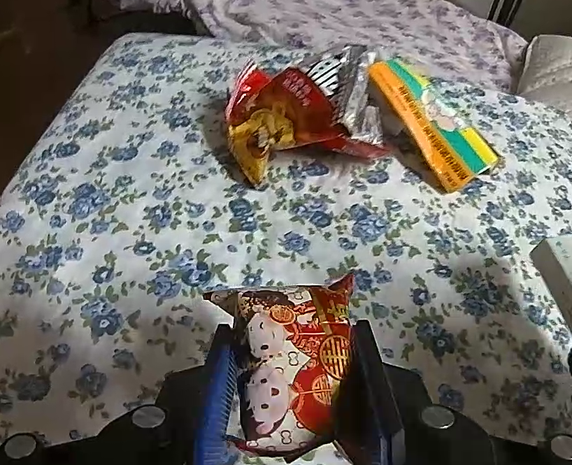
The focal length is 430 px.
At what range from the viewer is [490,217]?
0.886ft

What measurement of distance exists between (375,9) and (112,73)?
0.97 meters

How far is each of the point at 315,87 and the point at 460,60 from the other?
0.85 metres

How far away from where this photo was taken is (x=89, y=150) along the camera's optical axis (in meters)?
0.26

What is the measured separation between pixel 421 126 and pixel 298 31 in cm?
58.6

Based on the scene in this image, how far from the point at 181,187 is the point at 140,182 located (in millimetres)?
25

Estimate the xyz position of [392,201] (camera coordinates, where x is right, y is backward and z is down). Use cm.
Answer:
(6.7, -26.5, -1.9)

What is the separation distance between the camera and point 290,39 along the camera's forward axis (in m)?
0.76

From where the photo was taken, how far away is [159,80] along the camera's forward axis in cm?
31.9

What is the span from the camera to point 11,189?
8.97 inches

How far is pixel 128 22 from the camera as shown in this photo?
57.75 inches

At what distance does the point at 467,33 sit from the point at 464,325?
3.497ft

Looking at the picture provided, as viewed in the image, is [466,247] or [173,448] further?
[466,247]

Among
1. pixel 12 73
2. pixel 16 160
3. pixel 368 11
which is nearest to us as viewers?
pixel 16 160

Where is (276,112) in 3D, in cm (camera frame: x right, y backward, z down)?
(-0.6, -24.4, -7.0)

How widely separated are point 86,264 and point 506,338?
8.95 inches

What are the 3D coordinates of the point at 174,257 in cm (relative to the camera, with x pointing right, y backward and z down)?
(-5.7, -21.6, 1.3)

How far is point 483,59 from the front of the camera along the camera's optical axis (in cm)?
93.5

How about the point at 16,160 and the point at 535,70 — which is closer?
the point at 535,70

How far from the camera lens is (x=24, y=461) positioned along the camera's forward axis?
0.06 m

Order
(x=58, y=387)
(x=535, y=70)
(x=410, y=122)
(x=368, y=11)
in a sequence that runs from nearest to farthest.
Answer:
1. (x=58, y=387)
2. (x=410, y=122)
3. (x=535, y=70)
4. (x=368, y=11)

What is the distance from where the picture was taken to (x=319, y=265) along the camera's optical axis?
0.739 feet

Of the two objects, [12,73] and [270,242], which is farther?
[12,73]
